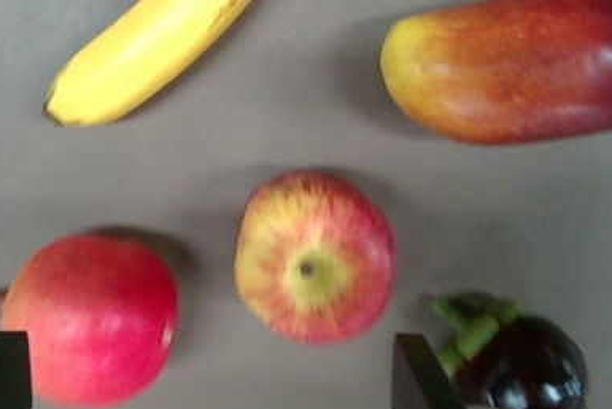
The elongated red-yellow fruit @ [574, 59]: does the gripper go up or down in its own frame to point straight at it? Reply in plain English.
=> In the gripper's frame, the vertical direction toward the elongated red-yellow fruit @ [574, 59] is up.
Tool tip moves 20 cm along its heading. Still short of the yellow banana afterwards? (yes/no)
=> no
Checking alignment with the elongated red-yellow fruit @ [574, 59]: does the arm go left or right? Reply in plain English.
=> Relative to the end effector, the elongated red-yellow fruit @ [574, 59] falls on the right.
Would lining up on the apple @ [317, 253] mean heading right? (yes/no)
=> yes
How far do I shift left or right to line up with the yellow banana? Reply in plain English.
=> In the left-right direction, the yellow banana is displaced from the claw by 1.7 cm left.
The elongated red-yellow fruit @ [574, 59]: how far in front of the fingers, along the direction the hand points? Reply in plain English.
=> The gripper's remaining advance to be level with the elongated red-yellow fruit @ [574, 59] is 8.0 cm.
